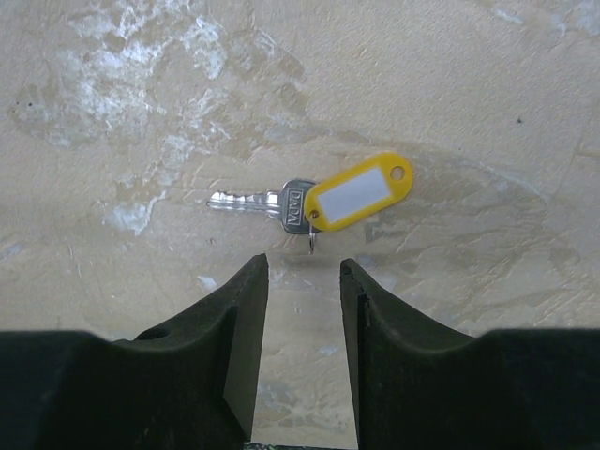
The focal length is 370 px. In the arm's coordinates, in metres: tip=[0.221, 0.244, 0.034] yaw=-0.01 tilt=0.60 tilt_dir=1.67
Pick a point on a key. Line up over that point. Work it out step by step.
Key: at (284, 205)
Where the gripper would land: (307, 249)
Offset right in the picture ≈ -0.010 m
Offset up in the picture ≈ 0.021 m
Picture right, in the arm's axes = (cos(yaw), sin(yaw)) = (cos(-0.01), sin(-0.01)) = (1.000, -0.010)
Picture up, in the arm's axes = (-sin(yaw), cos(yaw)) = (0.010, 1.000)
Move = offset right × picture right + offset up × picture up = -0.010 × (1.000, -0.010) + 0.021 × (0.010, 1.000) = (-0.010, 0.021) m
Target = tip + move = (0.221, 0.244) + (-0.010, 0.021) = (0.211, 0.265) m
Length of the move = √((-0.010)² + 0.021²) = 0.023 m
Lined up before the move (within 0.02 m)? 0.023 ≥ 0.02, so no
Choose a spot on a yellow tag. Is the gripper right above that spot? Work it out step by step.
Yellow tag: at (380, 182)
Where the gripper would land: (307, 249)
Offset right in the picture ≈ 0.032 m
Offset up in the picture ≈ 0.032 m
Picture right, in the arm's axes = (cos(yaw), sin(yaw)) = (cos(-0.01), sin(-0.01)) = (1.000, -0.010)
Picture up, in the arm's axes = (-sin(yaw), cos(yaw)) = (0.010, 1.000)
Move = offset right × picture right + offset up × picture up = 0.032 × (1.000, -0.010) + 0.032 × (0.010, 1.000) = (0.032, 0.032) m
Target = tip + move = (0.221, 0.244) + (0.032, 0.032) = (0.253, 0.276) m
Length of the move = √(0.032² + 0.032²) = 0.045 m
Lined up (within 0.02 m)? 0.045 ≥ 0.02, so no
